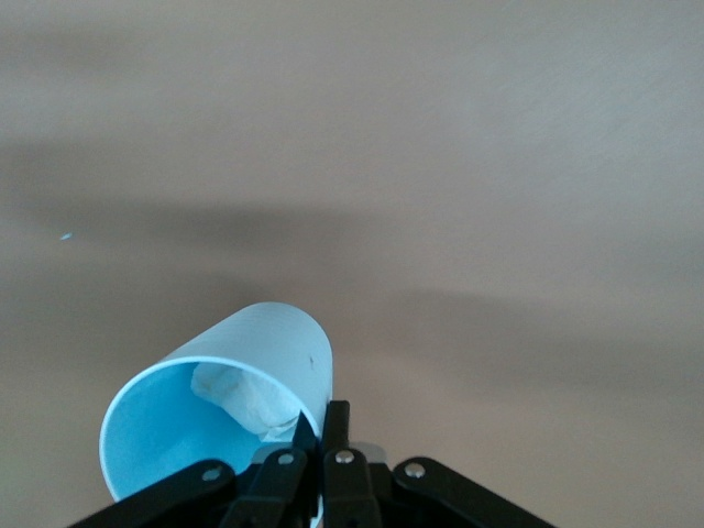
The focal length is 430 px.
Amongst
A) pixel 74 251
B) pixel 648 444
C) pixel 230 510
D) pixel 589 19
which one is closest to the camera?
pixel 230 510

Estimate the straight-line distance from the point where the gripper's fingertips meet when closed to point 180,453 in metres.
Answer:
0.064

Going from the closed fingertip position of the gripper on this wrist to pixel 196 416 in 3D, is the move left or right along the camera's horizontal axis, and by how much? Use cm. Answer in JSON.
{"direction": "left", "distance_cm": 6.0}

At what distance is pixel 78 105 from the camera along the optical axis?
324 millimetres

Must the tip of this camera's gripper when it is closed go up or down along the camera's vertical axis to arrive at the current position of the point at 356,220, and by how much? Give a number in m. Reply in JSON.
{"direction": "up", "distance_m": 0.093}

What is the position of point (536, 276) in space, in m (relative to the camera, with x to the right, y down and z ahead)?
(0.132, 0.008, 0.307)

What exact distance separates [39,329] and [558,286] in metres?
0.438

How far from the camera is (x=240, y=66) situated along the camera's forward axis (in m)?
0.301

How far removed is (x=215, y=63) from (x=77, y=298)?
231mm

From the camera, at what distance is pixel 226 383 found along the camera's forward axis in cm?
19.6

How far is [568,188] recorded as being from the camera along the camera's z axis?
0.953 ft

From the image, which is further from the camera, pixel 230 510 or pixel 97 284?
pixel 97 284

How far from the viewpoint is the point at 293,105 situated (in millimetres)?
302

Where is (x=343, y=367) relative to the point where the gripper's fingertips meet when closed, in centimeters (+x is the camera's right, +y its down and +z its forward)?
(0.2, 2.3, 18.2)

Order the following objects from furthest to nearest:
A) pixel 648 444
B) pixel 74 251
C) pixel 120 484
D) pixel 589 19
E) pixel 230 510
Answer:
pixel 74 251 > pixel 648 444 > pixel 589 19 > pixel 120 484 > pixel 230 510

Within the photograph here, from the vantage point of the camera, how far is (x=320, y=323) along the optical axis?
0.339 meters

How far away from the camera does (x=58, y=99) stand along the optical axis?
1.066ft

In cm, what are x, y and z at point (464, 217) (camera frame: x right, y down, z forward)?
(7.9, -3.5, 30.5)

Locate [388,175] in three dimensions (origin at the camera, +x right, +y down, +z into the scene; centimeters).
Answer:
(2.5, -6.5, 30.5)

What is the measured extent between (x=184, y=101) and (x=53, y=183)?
0.134 m

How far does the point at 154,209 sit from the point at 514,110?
0.277 m

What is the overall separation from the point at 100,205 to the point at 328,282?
195 mm

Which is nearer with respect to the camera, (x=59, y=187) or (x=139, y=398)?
(x=139, y=398)

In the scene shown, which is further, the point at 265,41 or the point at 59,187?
the point at 59,187

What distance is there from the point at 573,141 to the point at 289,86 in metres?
0.198

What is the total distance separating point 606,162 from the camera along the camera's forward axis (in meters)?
0.283

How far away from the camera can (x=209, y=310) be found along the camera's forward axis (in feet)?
1.147
